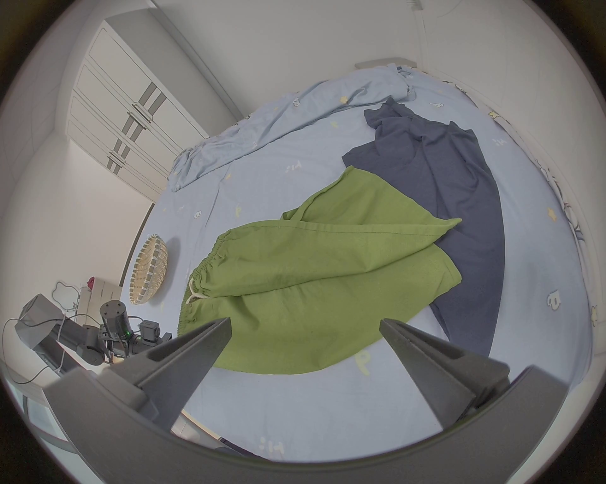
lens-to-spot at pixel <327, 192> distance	32 centimeters.
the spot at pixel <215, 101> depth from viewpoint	106 centimeters.
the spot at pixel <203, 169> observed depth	71 centimeters.
